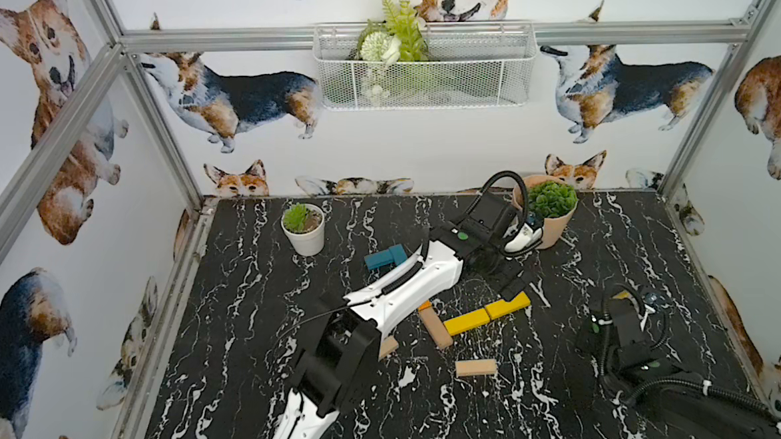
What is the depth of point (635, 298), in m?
0.77
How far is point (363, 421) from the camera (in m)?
0.88
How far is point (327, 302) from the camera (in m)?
0.59
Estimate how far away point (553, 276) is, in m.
1.09
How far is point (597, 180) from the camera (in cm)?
126.2
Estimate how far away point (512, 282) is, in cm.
86.5
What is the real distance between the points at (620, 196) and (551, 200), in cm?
29.4
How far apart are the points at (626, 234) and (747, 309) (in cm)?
28.3
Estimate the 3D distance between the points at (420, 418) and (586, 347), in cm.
31.5
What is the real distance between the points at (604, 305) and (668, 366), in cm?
11.0
